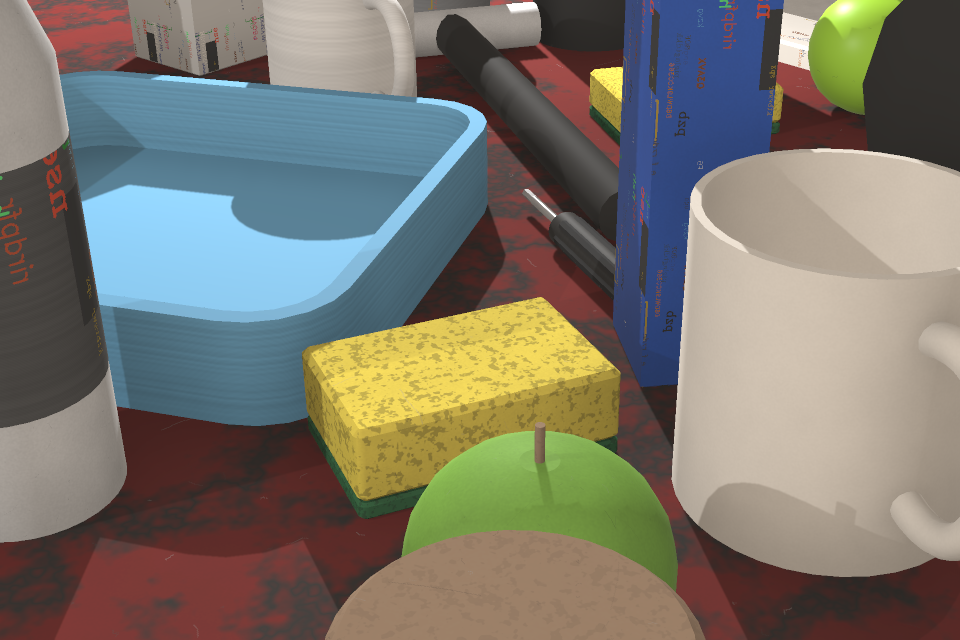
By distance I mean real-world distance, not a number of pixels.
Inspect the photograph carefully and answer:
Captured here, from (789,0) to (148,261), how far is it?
3.581 m

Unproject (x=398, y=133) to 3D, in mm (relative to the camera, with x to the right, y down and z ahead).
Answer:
(-39, -89, 623)

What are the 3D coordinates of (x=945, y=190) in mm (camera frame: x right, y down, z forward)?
(139, -39, 390)

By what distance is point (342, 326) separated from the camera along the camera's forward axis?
1.467 feet

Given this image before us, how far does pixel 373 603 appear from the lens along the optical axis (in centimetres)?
19.3

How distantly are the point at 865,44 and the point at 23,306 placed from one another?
1.528 feet

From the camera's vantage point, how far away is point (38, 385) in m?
0.372

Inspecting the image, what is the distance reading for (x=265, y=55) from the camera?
81.6 centimetres

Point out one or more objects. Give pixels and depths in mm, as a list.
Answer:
- hammer (522, 98): 665 mm
- mug (342, 45): 652 mm

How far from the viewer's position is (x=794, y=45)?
1609mm

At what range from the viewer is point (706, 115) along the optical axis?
41.6 centimetres

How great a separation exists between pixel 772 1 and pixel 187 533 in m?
0.240

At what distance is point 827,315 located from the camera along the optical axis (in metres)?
0.335

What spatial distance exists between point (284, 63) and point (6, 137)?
0.338 m

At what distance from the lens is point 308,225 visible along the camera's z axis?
58.2 centimetres

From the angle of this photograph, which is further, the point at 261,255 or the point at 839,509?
the point at 261,255

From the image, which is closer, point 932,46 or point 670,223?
point 932,46

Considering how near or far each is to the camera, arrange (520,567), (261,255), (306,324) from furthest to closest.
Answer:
(261,255)
(306,324)
(520,567)
